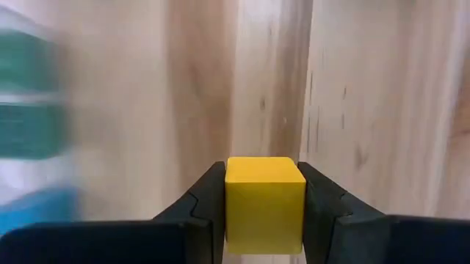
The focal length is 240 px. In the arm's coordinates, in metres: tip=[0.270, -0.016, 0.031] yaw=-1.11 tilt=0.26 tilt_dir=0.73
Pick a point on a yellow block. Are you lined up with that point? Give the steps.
Yellow block: at (265, 202)
Going straight down, the gripper lands at: (258, 175)
Error right in the image ≈ 0.003 m
Error up in the image ≈ -0.001 m
Image right, in the arm's axes = (cos(yaw), sin(yaw)) = (cos(-1.11), sin(-1.11)) = (0.445, -0.896)
Image up, in the arm's axes = (-sin(yaw), cos(yaw)) = (0.896, 0.445)
Move = error right × image right + error up × image up = 0.003 × (0.445, -0.896) + (-0.001) × (0.896, 0.445) = (0.000, -0.003) m
Target = tip + move = (0.270, -0.016) + (0.000, -0.003) = (0.270, -0.019) m
Length of the move = √(0.000² + (-0.003)²) = 0.003 m
Lined up (within 0.02 m)? 0.003 < 0.02, so yes
